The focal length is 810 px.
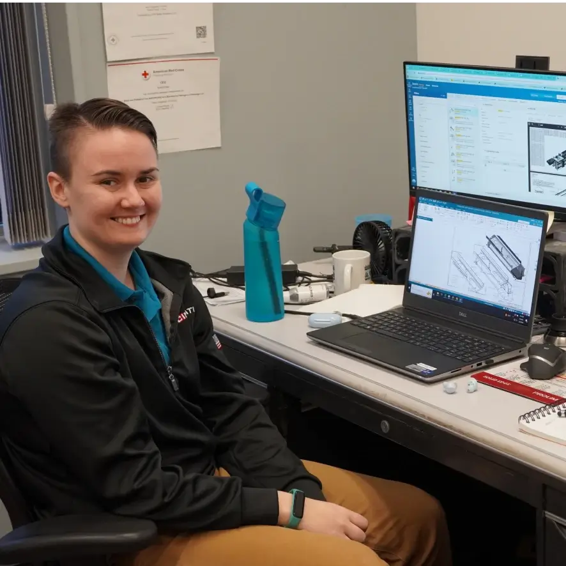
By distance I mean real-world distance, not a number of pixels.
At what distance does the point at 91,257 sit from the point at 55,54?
800 mm

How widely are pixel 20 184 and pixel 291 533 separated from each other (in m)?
1.18

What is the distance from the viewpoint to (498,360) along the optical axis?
149 cm

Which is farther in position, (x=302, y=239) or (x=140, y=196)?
(x=302, y=239)

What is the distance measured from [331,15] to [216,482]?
1517 mm

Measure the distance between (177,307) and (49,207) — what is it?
756 millimetres

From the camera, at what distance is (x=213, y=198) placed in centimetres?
222

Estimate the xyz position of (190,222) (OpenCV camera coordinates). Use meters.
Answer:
(-0.25, -0.16, 2.20)

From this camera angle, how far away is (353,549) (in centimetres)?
129

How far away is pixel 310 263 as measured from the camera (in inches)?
91.0

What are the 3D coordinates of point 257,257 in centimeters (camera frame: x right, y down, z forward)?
(-6, -5, 175)

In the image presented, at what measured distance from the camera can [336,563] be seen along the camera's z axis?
1.25 meters

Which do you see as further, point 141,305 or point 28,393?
point 141,305

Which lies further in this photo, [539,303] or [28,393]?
[539,303]

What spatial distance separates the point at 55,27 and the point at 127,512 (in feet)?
3.99

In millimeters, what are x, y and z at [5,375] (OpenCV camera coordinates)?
(-409, 137, 1194)

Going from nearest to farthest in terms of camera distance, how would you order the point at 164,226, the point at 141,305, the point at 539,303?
the point at 141,305 → the point at 539,303 → the point at 164,226

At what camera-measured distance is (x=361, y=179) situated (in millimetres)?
2514

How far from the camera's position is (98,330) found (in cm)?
127

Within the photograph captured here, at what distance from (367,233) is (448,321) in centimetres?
50

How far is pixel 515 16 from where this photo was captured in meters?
2.23

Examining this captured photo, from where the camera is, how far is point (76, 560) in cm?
114

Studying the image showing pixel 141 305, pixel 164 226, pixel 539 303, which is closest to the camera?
pixel 141 305
